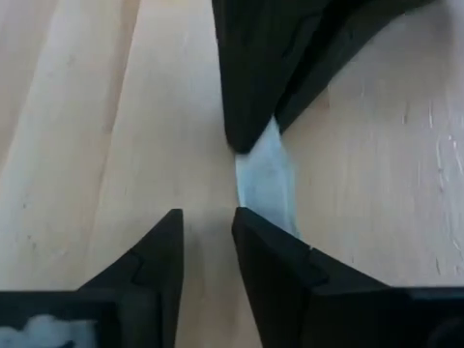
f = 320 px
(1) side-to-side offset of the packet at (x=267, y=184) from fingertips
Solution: Right by 16 mm.
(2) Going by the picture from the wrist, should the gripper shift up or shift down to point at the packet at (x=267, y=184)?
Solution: Up.
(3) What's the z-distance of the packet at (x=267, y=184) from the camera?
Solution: 107 mm.
